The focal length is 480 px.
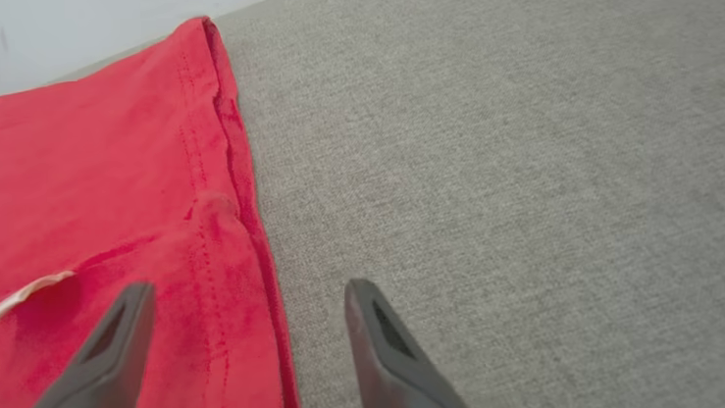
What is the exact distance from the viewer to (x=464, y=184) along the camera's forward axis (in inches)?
6.36

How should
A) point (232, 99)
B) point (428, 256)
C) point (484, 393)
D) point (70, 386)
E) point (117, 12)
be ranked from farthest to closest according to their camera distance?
point (117, 12) → point (232, 99) → point (428, 256) → point (484, 393) → point (70, 386)

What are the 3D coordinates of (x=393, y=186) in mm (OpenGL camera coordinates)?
(10, 5, -164)

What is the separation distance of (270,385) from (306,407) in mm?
11

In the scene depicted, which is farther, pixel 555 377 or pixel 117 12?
pixel 117 12

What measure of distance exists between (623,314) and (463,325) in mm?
37

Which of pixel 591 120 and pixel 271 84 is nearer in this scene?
pixel 591 120

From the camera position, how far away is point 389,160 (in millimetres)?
174

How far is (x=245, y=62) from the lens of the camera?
25.0 centimetres

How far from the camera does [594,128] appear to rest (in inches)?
6.91

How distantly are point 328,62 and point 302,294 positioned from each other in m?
0.132

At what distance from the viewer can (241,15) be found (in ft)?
1.037

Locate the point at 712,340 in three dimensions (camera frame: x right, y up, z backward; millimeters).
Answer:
(79, -32, -119)

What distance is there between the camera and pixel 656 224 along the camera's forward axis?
0.144 metres

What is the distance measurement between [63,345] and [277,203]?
8.5 cm

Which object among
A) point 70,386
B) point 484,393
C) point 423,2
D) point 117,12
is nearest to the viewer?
point 70,386

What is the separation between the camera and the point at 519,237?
0.474 feet

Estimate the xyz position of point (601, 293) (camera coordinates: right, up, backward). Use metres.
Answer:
(0.059, -0.023, -0.129)

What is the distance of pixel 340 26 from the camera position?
0.260 metres

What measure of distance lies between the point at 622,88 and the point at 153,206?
17.1 cm

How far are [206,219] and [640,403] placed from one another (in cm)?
12.5

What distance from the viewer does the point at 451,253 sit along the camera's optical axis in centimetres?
14.2
